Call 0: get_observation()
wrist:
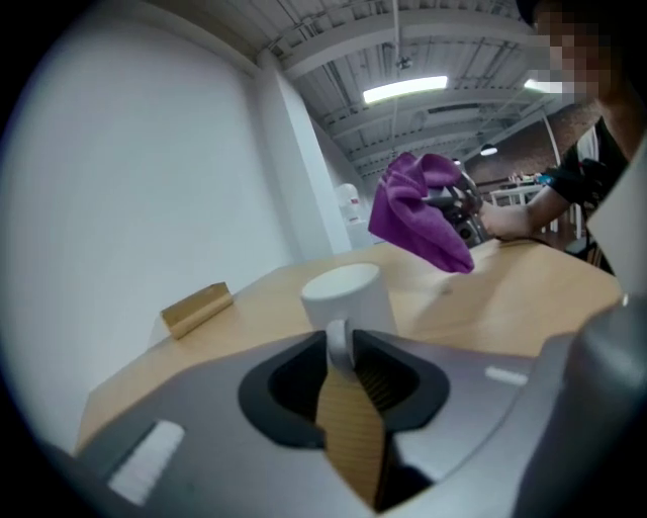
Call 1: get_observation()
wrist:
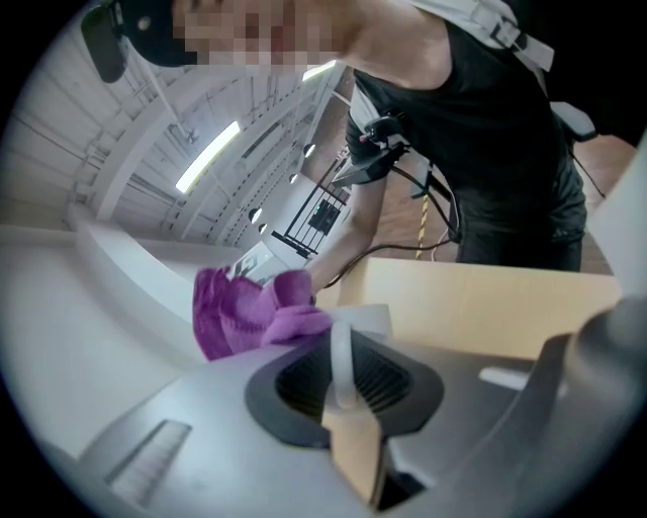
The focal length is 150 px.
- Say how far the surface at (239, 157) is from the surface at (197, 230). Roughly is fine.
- roughly 1905mm
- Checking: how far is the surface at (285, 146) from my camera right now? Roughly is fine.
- roughly 3726mm
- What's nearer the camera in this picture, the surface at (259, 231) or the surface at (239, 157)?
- the surface at (239, 157)
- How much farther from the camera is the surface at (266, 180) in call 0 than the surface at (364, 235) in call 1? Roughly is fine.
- 544mm
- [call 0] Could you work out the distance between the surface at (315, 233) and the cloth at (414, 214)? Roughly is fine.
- roughly 931mm
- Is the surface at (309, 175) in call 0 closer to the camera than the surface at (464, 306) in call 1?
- no
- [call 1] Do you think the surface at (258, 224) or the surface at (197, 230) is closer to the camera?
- the surface at (197, 230)
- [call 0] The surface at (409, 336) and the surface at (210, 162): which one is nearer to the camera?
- the surface at (409, 336)
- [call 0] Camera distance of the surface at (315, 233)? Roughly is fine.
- roughly 1043mm
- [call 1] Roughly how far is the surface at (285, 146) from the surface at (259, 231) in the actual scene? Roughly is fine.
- roughly 2630mm
